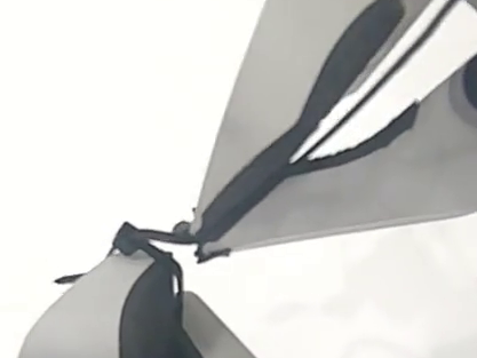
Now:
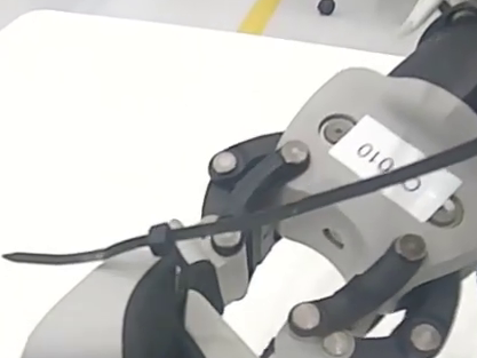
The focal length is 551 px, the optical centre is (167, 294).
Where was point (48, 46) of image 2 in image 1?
out of view
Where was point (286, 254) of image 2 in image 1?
hidden
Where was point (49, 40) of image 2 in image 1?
out of view
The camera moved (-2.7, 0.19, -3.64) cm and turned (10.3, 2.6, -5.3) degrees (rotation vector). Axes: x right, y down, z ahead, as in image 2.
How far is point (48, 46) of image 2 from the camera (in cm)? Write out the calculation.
Match in image 1: out of view, so can't triangulate
Depth ~ 66.1 cm
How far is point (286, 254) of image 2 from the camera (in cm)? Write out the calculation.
Match in image 1: hidden, so can't triangulate
Depth ~ 41.2 cm
